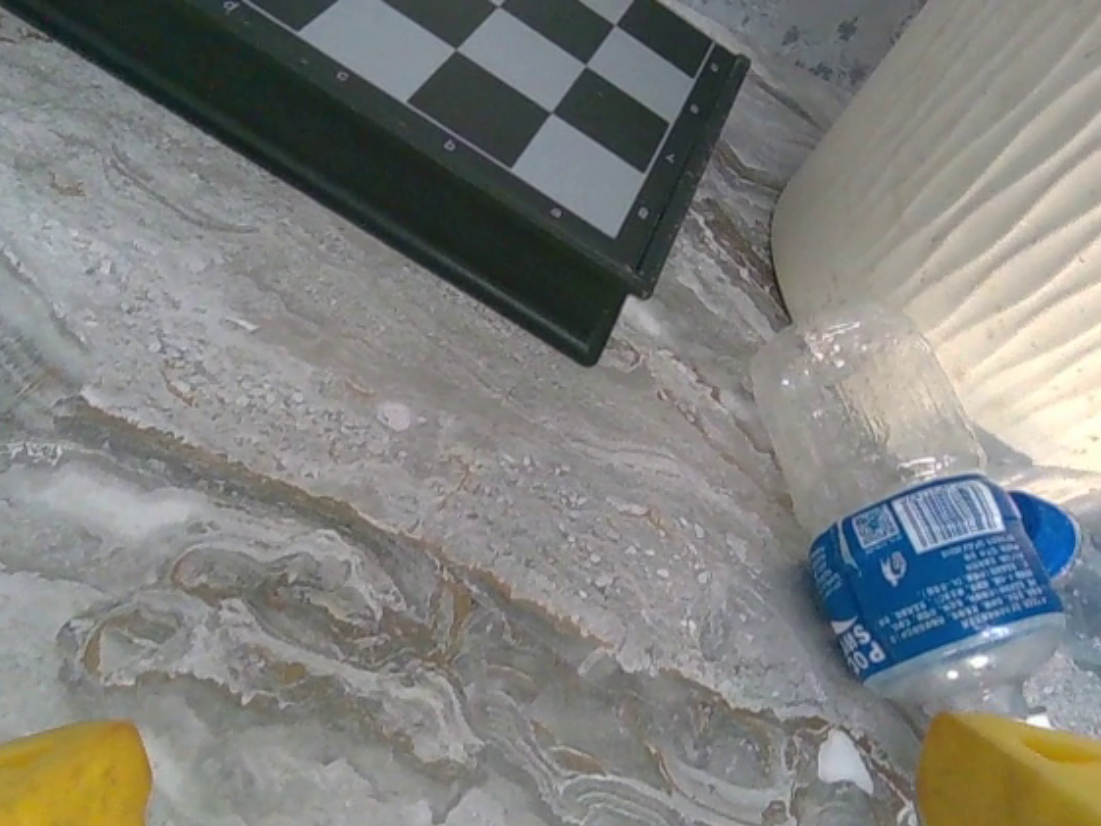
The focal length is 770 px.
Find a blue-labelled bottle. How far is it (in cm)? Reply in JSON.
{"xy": [943, 607], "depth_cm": 22.0}
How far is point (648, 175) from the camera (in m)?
0.278
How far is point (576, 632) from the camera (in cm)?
22.9
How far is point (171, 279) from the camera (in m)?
0.231
